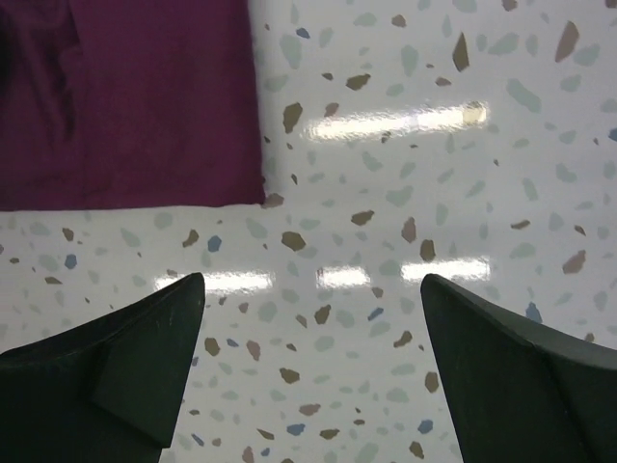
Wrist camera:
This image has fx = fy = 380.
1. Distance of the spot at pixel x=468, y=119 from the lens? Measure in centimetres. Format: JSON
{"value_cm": 29.1}
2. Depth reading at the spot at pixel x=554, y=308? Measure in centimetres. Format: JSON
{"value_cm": 31.0}
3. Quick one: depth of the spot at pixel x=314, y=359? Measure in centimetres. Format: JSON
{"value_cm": 34.3}
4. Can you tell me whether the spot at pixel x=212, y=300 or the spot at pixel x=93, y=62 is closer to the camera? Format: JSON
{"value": "spot at pixel x=93, y=62"}
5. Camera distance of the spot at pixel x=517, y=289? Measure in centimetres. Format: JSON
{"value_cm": 31.0}
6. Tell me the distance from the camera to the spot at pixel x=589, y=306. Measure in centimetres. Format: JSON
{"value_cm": 30.6}
